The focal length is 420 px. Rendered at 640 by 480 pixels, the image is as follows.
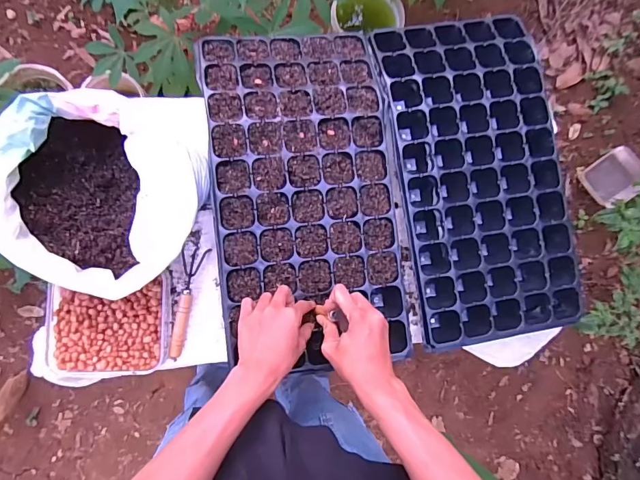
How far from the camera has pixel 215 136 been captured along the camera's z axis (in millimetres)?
597

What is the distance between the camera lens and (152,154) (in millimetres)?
509

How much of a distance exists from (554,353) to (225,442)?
5.528ft

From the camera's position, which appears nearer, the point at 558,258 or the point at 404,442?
the point at 404,442

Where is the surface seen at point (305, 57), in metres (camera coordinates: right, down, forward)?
(-0.023, -0.287, 0.658)

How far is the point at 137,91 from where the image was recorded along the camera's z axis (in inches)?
41.96

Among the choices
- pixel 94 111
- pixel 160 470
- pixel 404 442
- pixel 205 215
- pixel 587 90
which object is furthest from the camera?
pixel 587 90

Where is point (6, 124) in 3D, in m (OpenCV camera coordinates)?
(-0.348, -0.128, 0.451)

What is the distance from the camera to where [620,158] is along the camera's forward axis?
1495 millimetres

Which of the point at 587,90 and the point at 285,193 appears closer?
the point at 285,193

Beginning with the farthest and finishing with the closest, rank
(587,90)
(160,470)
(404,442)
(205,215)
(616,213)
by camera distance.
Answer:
1. (587,90)
2. (616,213)
3. (205,215)
4. (404,442)
5. (160,470)

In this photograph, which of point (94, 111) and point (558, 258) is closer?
point (94, 111)

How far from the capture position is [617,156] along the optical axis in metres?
1.501

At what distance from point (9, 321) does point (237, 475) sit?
114.6 centimetres

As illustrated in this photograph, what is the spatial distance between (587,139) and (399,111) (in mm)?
1253

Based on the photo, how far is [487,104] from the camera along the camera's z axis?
67.3 cm

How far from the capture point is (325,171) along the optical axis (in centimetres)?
62.9

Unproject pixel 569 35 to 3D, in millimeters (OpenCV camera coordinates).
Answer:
(907, -744, 1556)

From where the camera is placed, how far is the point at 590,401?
1729mm

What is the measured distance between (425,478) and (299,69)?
565 mm

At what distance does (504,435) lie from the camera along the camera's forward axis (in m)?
1.687

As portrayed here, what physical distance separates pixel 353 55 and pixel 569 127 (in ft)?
4.125

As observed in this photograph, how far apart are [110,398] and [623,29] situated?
2.181 metres
